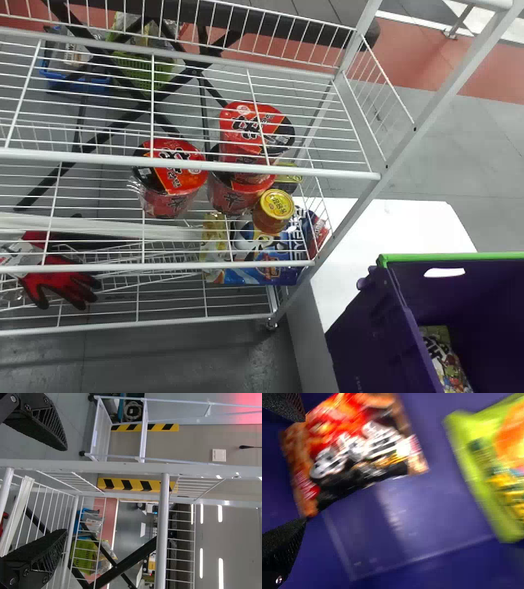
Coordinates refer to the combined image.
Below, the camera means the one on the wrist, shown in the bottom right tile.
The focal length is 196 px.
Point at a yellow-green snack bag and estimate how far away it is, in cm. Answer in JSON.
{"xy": [512, 465], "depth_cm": 21.9}
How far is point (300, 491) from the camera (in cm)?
30.6
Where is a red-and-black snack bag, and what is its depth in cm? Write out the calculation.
Position in the image: (356, 441)
Endpoints: (326, 399), (363, 488)
Apparent size = √((363 - 326)² + (488 - 399)²) = 96 px
True size ≈ 14.3 cm
Distance = focal length × true size / apparent size = 196 × 14.3 / 96 = 29.2 cm
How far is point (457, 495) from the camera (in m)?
0.271
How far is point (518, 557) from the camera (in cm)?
20.2
